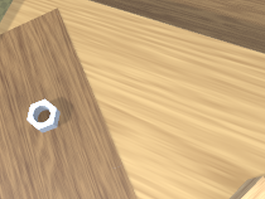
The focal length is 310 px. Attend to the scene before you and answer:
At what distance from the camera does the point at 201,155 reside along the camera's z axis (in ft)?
1.108

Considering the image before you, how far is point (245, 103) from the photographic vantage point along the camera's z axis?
355mm

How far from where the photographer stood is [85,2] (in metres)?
0.405

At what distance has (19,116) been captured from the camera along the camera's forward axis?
0.356 metres

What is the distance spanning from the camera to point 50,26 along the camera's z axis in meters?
0.395

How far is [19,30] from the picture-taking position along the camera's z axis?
395 mm

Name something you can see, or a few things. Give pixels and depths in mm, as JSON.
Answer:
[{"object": "nut", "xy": [38, 110], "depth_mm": 349}]
